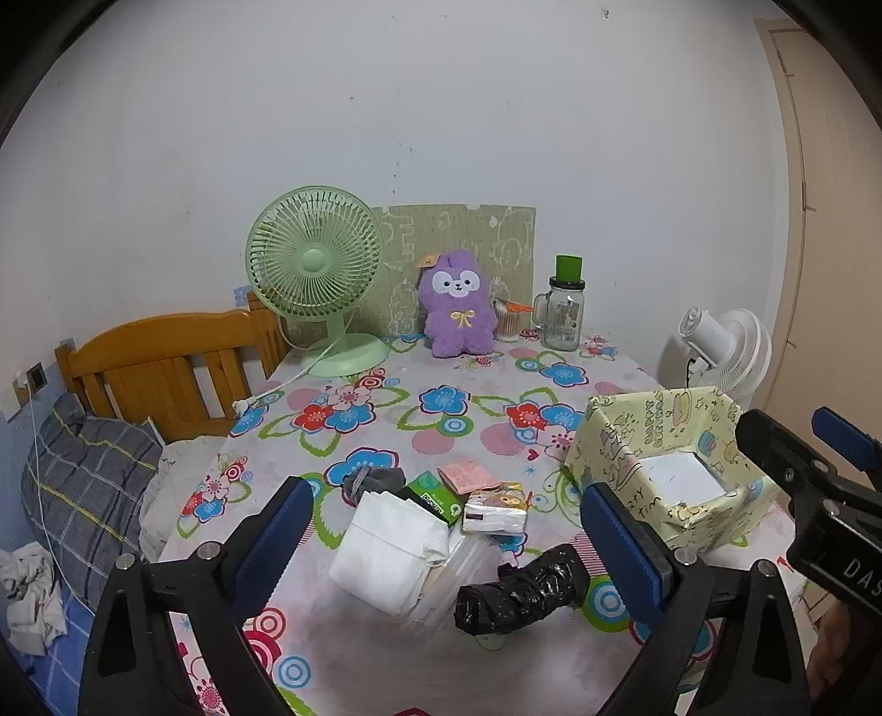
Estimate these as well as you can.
Prompt: narrower than 6 centimeters, the purple plush toy? Write 1 for yes and 0 for no.
Response: 0

Prompt: Looking at this photo, what's the depth of the purple plush toy? Give it in cm. Number only.
Response: 62.6

Prompt: Okay, the pink packet @ (467, 476) versus the white cloth @ (390, 545): which one's closer to the camera?
Response: white cloth

Prompt: How far is the green packet @ (427, 491) from me, looking through this camera? Give it in cm. Number only.
Response: 29.7

